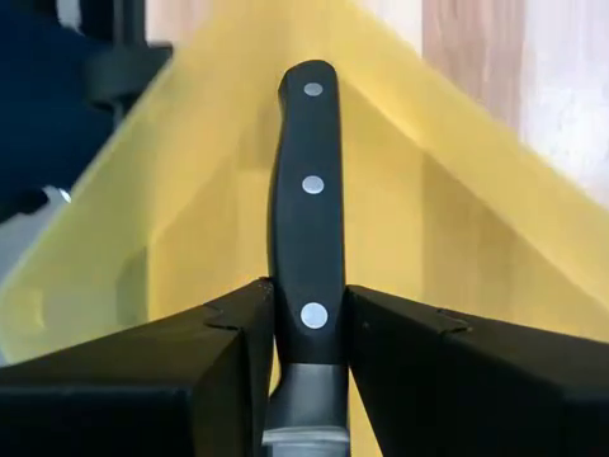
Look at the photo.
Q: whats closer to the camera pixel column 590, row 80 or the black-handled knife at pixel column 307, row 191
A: the black-handled knife at pixel column 307, row 191
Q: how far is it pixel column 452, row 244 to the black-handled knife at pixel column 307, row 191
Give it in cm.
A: about 9.2 cm
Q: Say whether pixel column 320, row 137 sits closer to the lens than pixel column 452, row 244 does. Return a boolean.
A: true
